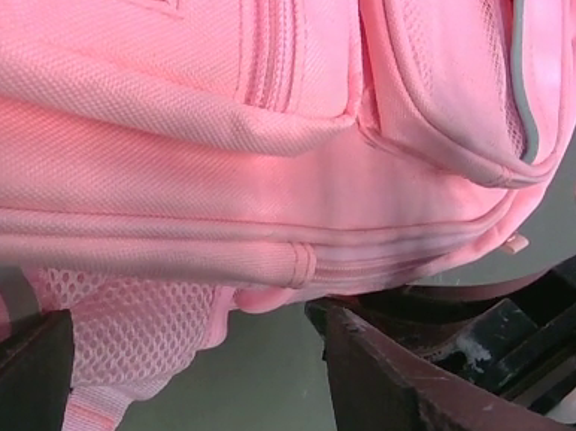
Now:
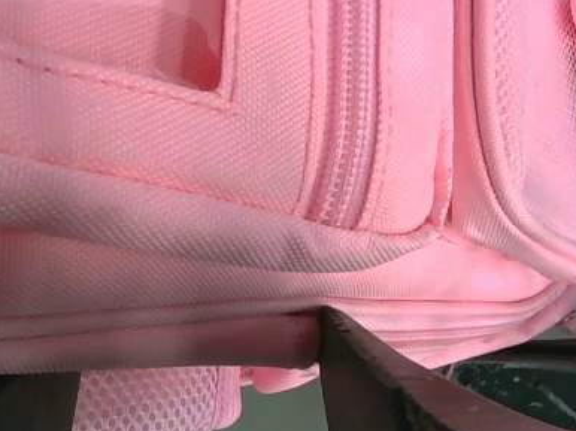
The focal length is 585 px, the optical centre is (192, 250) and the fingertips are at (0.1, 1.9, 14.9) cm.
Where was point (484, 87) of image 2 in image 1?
[391, 6]
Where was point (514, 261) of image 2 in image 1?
[450, 174]
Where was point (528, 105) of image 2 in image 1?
[435, 23]
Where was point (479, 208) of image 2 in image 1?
[400, 113]
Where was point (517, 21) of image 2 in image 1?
out of view
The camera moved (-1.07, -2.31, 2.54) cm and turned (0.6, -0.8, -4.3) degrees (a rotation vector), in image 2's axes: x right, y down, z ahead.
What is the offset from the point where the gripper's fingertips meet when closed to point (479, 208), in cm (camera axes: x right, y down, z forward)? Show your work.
Same point in image 1: (400, 113)
Lens distortion: small
Corrected for the turn = (400, 113) rotated by (-0.6, 0.8, 4.3) degrees = (418, 135)
Shift in y = 135 - 208 = -73 px
Pixels from centre = 135 - 250 = -115 px
Depth = (focal length * move down - pixels from centre * move ahead) / shift = (585 * (-2.31) - (-115) * 2.54) / (-73) = (-1351.35 - (-292.1)) / (-73) = -1059.25 / (-73) = 14.5 cm
Right of the camera = (x - centre x) * depth / focal length = (479 - 192) * 14.5 / 585 = 7.1 cm
Down from the camera = (y - centre y) * depth / focal length = (208 - 250) * 14.5 / 585 = -1.0 cm
From the fingertips = (right, down, depth) - fingertips = (7.1, -1.0, 14.5) - (0.1, 1.9, 14.9) = (7.0, -2.9, -0.4) cm
Is that point where the fingertips would close? no
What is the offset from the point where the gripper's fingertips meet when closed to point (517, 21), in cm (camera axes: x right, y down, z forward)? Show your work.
Same point in image 1: out of view, so can't triangulate
Depth by eye ~ 14.1 cm
Right of the camera = (x - centre x) * depth / focal length = (517 - 192) * 14.1 / 585 = 7.8 cm
Down from the camera = (y - centre y) * depth / focal length = (21 - 250) * 14.1 / 585 = -5.5 cm
From the fingertips = (right, down, depth) - fingertips = (7.8, -5.5, 14.1) - (0.1, 1.9, 14.9) = (7.7, -7.4, -0.8) cm
Is that point where the fingertips would close? no
